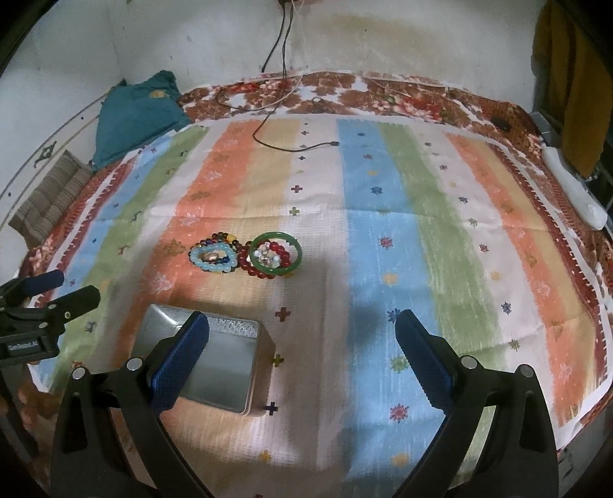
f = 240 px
Operator: closer one? point 358,401 / point 439,305
a) point 439,305
b) point 358,401
Robot: b
Operator: distance camera point 286,260
a) 17.0 centimetres
b) 32.4 centimetres
Robot: b
Operator: Estimate the distance from the camera to point 146,120.
a) 28.6 centimetres
b) 61.6 centimetres
Robot: b
Operator: how far behind point 304,189, depth-wise, is point 354,128?
a) 15.2 centimetres
b) 5.4 centimetres
c) 9.0 centimetres
Robot: a
Operator: What's the depth of point 179,382 in this frame?
a) 11.0 centimetres
b) 7.2 centimetres
c) 4.7 centimetres
Robot: b
Operator: I want to know how far point 286,260 is from point 146,120.
a) 115.5 centimetres
b) 79.9 centimetres
c) 55.2 centimetres
Robot: b
Operator: Length of the straight line joining point 439,305 and point 179,382?
a) 30.2 centimetres
b) 63.0 centimetres
Robot: a
